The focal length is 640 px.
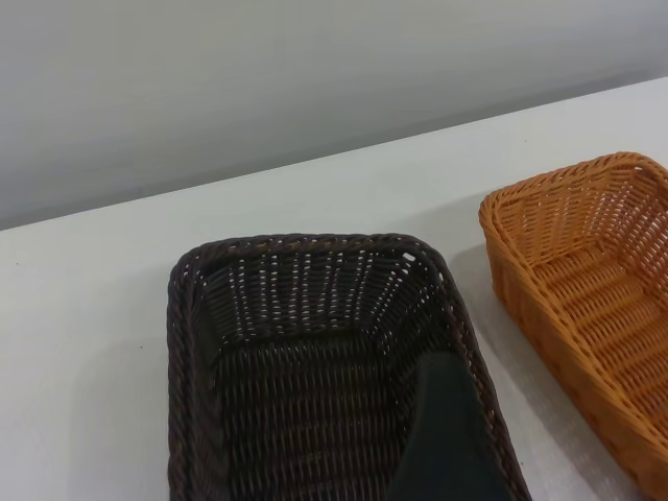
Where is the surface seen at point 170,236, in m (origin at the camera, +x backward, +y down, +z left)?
(-0.599, -0.020, 0.159)

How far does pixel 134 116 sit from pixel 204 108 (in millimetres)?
70

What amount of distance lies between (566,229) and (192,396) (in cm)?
39.7

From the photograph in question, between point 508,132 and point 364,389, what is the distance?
1.298 feet

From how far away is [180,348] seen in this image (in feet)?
1.342

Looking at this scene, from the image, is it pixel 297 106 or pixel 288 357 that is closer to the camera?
pixel 288 357

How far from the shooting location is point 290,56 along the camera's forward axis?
650 millimetres

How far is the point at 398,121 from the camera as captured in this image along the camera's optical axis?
2.595 ft

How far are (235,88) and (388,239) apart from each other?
0.893 ft

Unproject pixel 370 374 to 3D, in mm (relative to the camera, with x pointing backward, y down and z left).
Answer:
(-517, 94, -24)

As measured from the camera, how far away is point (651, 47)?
87.3 cm

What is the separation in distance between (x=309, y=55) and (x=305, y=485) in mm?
422

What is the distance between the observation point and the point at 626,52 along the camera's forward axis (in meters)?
0.862

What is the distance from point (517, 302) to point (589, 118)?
0.358 metres

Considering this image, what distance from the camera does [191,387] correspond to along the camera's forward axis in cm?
39.6

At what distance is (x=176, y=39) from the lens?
23.01 inches

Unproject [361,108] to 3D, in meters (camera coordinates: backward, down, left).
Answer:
(-0.749, -0.176, -0.025)

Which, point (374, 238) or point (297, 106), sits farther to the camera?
point (297, 106)

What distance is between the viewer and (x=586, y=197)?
1.981ft

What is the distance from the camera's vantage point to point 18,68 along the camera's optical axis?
0.548 metres

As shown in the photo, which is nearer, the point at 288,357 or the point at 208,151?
the point at 288,357
